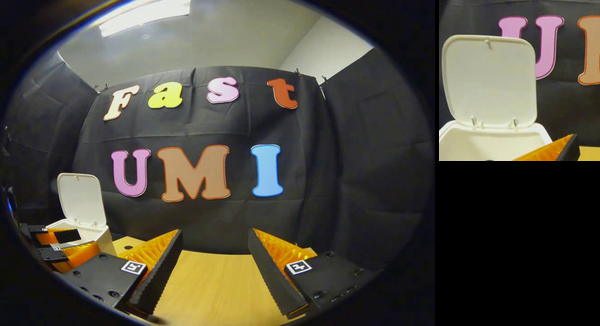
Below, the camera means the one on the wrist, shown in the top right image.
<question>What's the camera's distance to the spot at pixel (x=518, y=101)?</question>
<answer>~34.9 cm.</answer>
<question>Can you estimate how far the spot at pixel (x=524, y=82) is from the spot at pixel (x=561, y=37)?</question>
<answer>~39.2 cm.</answer>
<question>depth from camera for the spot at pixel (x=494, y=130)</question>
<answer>~34.9 cm.</answer>
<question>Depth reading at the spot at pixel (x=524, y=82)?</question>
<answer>~34.0 cm.</answer>
